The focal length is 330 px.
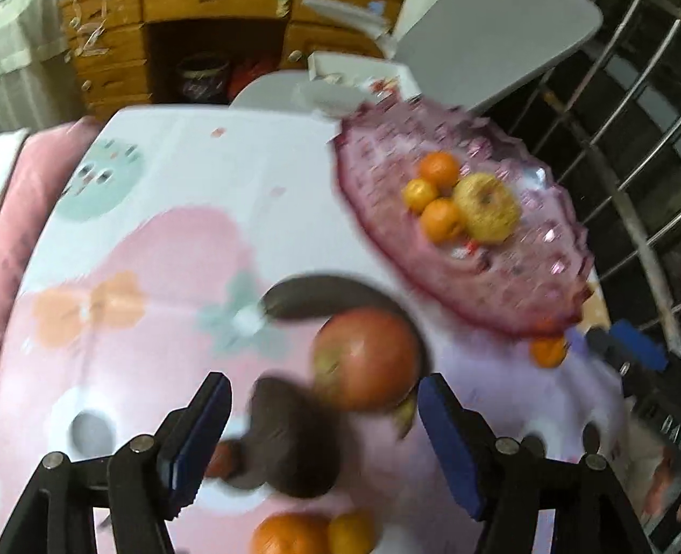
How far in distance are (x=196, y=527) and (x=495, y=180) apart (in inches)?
14.97

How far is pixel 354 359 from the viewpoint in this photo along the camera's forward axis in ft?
0.596

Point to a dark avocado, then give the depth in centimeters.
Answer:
(293, 440), 16.0 centimeters

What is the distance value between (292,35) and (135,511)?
3.818ft

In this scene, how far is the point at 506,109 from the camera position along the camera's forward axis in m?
0.738

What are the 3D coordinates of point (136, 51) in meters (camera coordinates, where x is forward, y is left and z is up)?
(0.793, 0.689, 0.806)

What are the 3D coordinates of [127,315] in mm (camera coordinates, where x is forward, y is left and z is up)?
(215, 162, -28)

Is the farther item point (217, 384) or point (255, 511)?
point (255, 511)

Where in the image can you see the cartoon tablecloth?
(134, 263)

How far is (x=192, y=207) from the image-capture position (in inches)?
10.79

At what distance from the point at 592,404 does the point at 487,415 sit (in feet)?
0.534

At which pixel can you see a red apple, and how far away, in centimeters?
(364, 358), 18.1 centimeters

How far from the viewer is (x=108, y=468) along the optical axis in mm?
56

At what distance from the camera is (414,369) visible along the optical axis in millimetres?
198

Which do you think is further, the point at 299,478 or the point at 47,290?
the point at 47,290

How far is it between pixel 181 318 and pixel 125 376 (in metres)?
0.062

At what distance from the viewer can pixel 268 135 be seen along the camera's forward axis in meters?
0.339

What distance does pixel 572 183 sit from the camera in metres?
0.539

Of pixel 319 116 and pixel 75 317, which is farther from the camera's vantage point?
pixel 319 116

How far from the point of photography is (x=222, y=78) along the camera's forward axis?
3.815 ft
